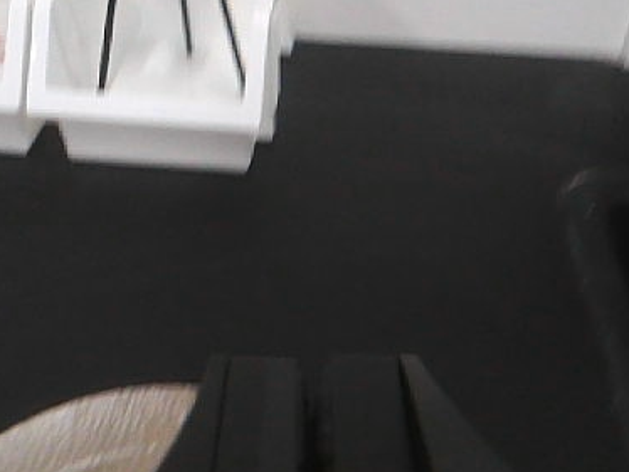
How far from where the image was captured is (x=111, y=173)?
23.29 inches

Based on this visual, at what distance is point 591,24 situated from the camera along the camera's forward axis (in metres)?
0.720

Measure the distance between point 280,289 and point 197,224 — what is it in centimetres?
8.3

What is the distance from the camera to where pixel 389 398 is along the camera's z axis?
0.347ft

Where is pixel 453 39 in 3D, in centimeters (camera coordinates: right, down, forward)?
(12.6, -17.8, 74.3)

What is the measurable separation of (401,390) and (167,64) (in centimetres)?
63.4

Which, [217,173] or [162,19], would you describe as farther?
[162,19]

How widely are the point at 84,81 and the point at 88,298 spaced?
0.638 ft

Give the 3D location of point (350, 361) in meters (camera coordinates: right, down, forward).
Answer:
(0.005, 0.017, 0.113)

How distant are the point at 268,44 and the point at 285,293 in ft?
0.559

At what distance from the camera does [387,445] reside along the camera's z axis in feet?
0.320

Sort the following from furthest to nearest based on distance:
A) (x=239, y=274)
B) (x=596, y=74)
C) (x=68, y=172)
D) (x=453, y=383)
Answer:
(x=596, y=74)
(x=68, y=172)
(x=239, y=274)
(x=453, y=383)

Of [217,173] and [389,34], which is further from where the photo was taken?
[389,34]

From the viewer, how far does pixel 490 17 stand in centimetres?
72.5

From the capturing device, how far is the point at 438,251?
0.537 meters

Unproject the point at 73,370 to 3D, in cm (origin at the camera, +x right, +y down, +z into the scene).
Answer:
(-13.2, 7.3, 45.9)

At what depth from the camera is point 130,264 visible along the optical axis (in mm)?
522

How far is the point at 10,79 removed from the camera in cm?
55.5

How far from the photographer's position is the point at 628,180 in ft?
1.959

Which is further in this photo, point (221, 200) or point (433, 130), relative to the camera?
point (433, 130)

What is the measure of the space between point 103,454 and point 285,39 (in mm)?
439

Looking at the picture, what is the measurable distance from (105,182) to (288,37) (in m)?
0.234

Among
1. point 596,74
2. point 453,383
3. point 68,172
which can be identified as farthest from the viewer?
point 596,74
